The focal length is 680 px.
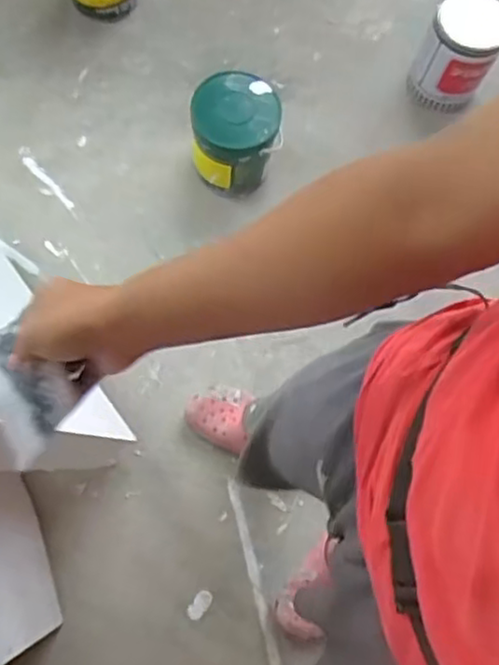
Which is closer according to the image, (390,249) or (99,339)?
(390,249)

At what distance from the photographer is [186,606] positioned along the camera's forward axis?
1.25m

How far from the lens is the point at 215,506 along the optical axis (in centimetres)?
128.2

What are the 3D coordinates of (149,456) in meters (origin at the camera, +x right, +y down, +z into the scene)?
(-0.185, 0.229, 1.273)

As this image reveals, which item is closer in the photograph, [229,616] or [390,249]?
[390,249]

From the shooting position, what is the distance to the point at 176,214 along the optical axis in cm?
150.5

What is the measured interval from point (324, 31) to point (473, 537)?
1.64m

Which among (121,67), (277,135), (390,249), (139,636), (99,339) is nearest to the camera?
(390,249)

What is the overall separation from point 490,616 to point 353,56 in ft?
5.35

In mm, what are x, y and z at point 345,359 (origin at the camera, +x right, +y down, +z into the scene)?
(88, 24, 618)

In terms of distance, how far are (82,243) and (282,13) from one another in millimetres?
798

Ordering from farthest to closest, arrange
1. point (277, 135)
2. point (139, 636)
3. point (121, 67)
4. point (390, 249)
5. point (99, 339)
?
point (121, 67)
point (277, 135)
point (139, 636)
point (99, 339)
point (390, 249)

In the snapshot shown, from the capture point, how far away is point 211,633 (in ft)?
4.07

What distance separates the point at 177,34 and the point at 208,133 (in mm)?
548

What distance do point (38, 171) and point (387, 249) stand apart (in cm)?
128.6

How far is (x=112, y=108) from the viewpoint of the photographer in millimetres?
1572

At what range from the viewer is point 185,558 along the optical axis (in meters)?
1.27

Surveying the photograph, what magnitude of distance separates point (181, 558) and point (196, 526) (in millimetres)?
61

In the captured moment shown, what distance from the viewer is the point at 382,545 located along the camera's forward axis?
16.47 inches

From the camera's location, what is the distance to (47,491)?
4.039 ft

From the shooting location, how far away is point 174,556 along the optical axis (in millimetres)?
1265

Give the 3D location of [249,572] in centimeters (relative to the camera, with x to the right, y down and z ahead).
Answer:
(0.0, 43.9, 126.9)

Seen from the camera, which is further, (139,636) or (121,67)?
(121,67)
